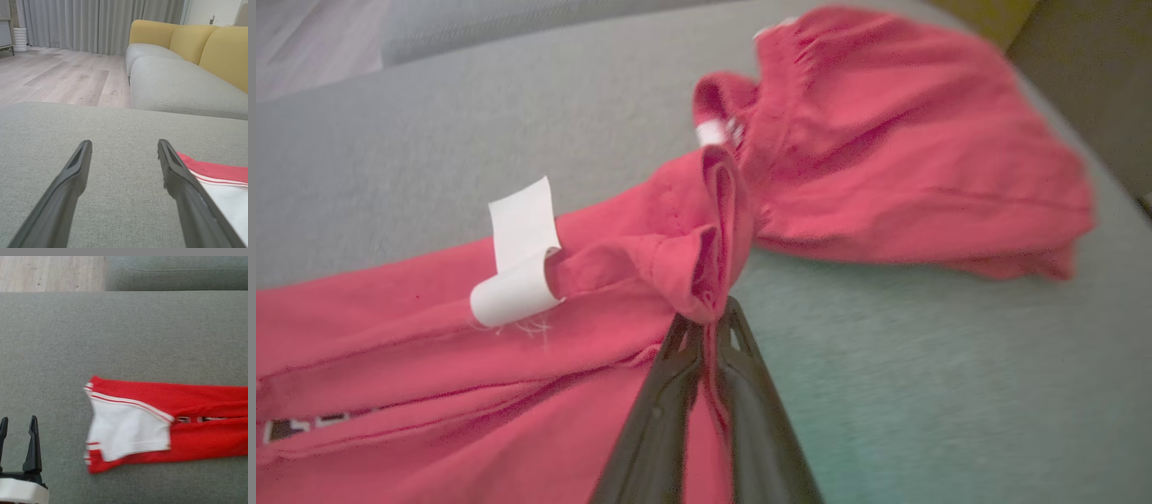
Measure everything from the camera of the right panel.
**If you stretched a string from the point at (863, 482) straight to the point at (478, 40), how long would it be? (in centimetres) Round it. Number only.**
56

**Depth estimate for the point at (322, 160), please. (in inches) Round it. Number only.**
8

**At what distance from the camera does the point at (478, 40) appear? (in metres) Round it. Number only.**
0.40

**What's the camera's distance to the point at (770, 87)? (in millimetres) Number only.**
158

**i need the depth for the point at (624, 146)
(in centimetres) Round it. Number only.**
20

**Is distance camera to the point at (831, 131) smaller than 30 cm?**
yes

